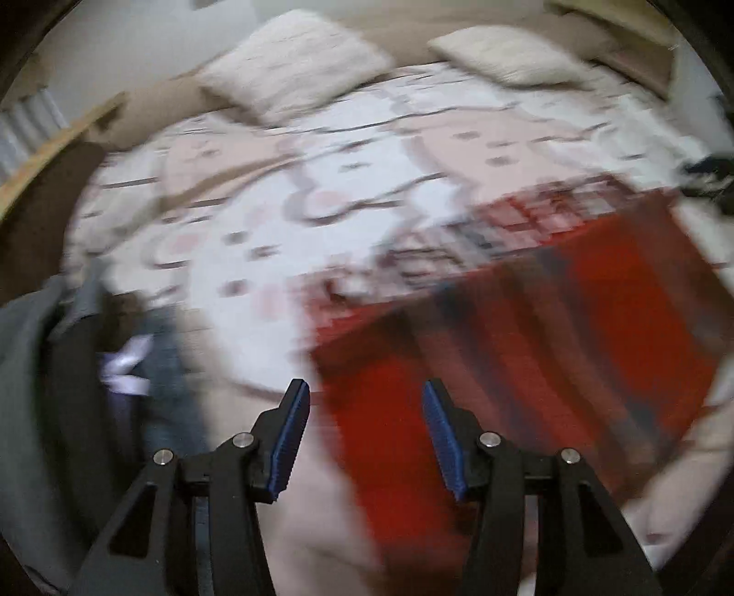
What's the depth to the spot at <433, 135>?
About 13.8 in
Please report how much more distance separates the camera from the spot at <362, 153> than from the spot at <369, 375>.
About 7.2 in
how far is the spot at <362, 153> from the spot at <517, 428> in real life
About 14.9 in
